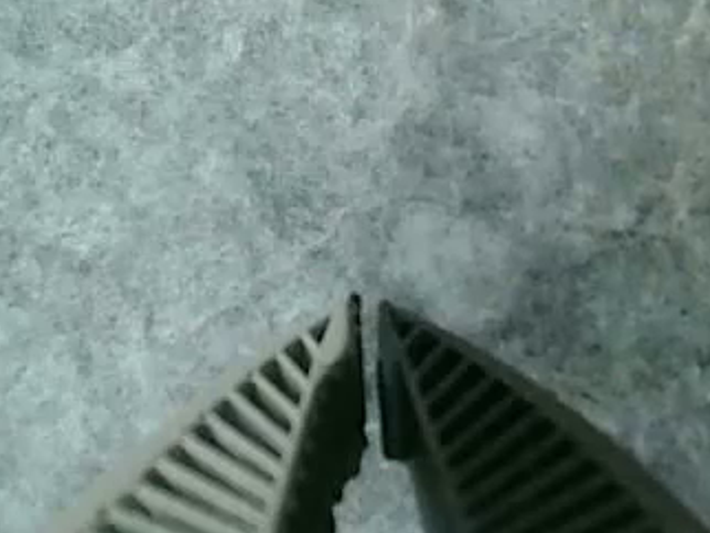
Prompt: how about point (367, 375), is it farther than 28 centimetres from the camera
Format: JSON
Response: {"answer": false}

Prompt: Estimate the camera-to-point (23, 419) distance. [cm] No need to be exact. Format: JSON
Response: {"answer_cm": 15}

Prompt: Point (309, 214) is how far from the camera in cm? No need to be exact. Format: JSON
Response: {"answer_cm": 14}

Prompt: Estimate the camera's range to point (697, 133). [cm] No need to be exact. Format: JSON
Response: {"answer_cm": 13}

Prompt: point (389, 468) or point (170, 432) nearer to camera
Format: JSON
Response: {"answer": "point (170, 432)"}

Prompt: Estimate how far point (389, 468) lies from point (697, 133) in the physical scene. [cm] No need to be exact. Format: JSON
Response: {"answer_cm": 6}

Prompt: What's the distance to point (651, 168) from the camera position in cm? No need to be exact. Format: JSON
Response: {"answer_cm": 13}

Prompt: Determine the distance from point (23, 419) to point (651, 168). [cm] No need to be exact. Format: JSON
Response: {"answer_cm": 9}

